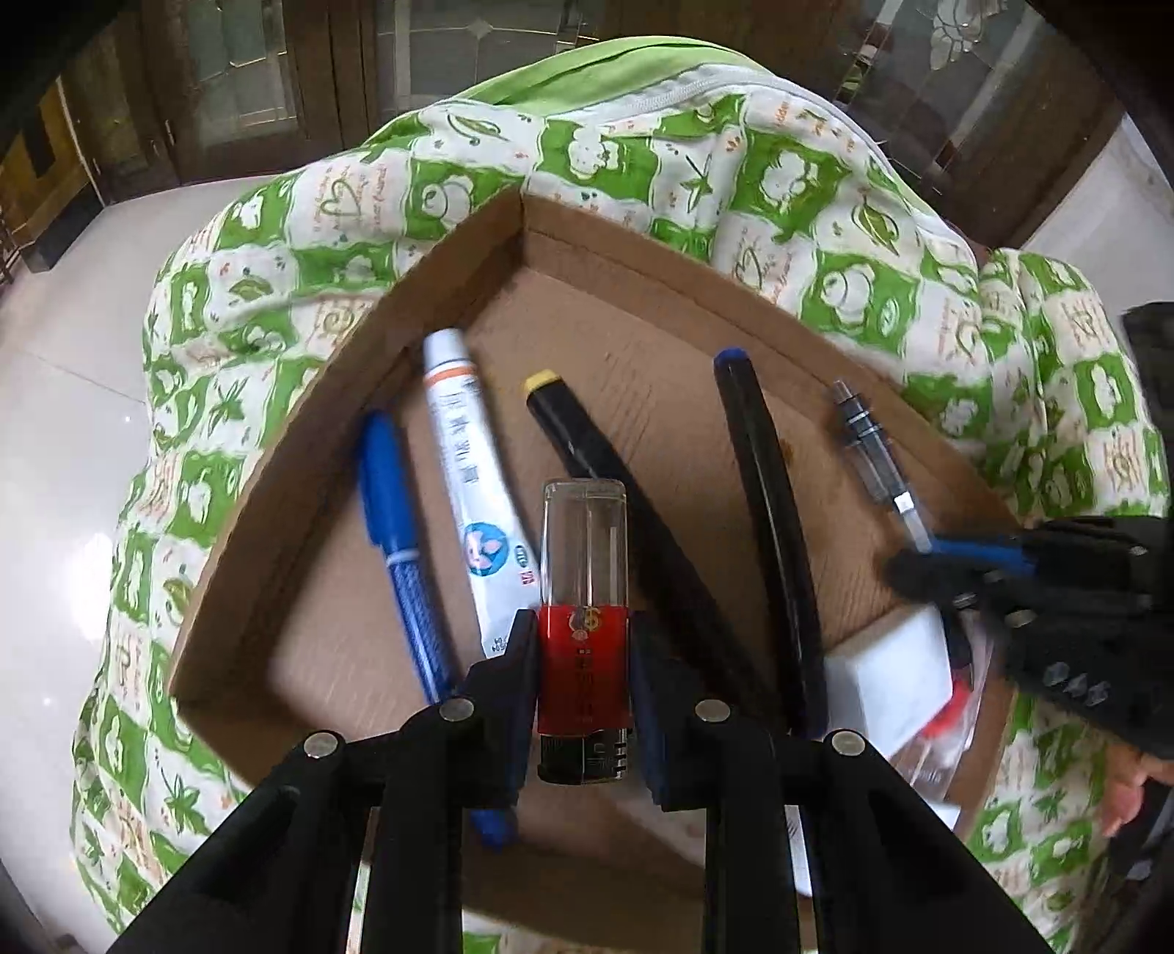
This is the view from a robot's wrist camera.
Tell me the distance between the green-patterned cloth at pixel x=711, y=157 and the red lighter at pixel x=585, y=717. Report lengths in inches. Answer: 7.4
Let's figure out how wide the red lighter is. Report lengths in inches. Answer: 0.9
I'm trying to tell which is farther from the camera, the green-patterned cloth or the red lighter. Answer: green-patterned cloth
